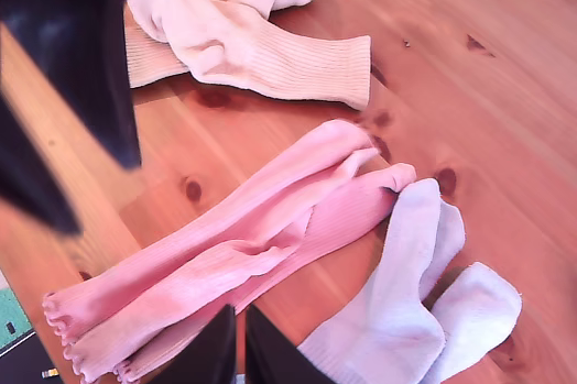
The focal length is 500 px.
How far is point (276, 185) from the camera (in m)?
0.333
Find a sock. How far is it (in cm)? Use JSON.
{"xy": [478, 311], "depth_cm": 29.5}
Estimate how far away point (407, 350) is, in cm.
27.4
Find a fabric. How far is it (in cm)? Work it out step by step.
Location: (122, 322)
Endpoints: (65, 355), (354, 175)
Span in pixels = sqrt((354 - 65)**2 + (355 - 175)**2) = 340 px
Physical span ~ 21.8 cm
Distance from the camera = focal length * physical span / span in pixels = 500 * 21.8 / 340 = 32.1 cm
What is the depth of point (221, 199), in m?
0.364
